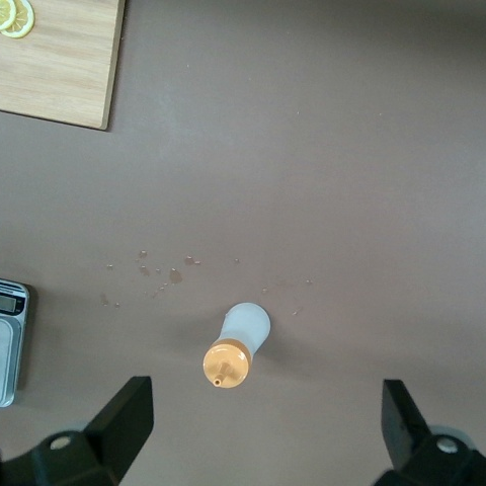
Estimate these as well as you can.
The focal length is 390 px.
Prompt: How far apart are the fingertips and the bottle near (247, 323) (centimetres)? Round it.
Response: 38 centimetres

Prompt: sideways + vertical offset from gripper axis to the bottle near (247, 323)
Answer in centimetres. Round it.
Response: 5 centimetres left / 9 centimetres down

